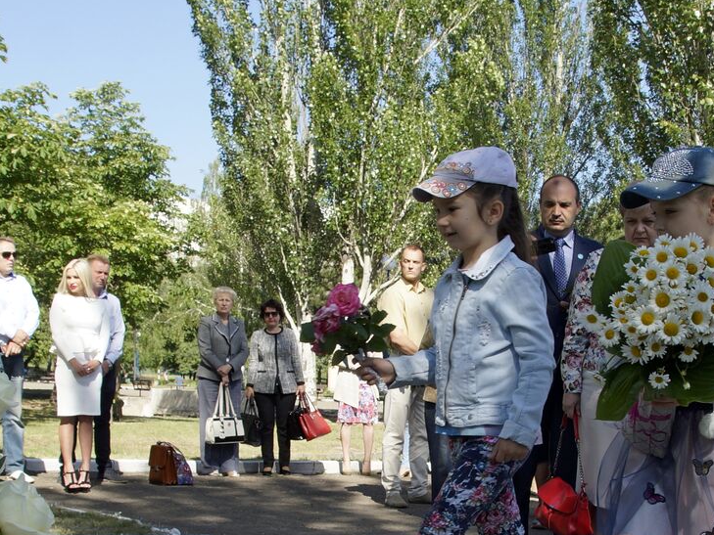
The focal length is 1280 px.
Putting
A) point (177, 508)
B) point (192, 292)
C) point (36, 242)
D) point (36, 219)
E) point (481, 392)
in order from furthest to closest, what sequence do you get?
point (192, 292) → point (36, 242) → point (36, 219) → point (177, 508) → point (481, 392)

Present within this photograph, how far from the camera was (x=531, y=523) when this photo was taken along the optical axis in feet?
34.0

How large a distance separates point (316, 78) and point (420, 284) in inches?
860

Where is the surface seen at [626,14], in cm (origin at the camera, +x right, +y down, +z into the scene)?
(556, -523, 2694)

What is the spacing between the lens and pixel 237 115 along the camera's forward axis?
34.8 metres

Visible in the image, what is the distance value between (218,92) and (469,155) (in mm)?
30301

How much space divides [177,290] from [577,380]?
53077 millimetres

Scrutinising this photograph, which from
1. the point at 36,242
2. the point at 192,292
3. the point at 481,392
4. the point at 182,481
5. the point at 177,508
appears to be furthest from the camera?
the point at 192,292

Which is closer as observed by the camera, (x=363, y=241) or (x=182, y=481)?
(x=182, y=481)

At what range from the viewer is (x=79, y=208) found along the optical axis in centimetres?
3566

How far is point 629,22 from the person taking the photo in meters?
26.9

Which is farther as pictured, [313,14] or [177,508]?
[313,14]

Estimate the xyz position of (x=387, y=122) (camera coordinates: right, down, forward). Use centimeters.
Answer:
(78, -372, 3329)

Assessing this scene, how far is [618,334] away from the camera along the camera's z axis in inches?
168

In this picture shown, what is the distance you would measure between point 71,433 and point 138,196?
1222 inches

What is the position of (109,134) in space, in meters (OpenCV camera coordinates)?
(-8.42, -4.51, 43.76)

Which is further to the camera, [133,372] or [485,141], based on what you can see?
[133,372]

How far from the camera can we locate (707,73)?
2604cm

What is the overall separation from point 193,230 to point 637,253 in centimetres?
4005

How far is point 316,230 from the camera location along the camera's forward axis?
34.9 m

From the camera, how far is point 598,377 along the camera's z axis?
4.48m

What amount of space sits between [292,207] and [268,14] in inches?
201

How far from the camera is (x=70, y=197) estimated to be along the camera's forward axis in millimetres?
35273
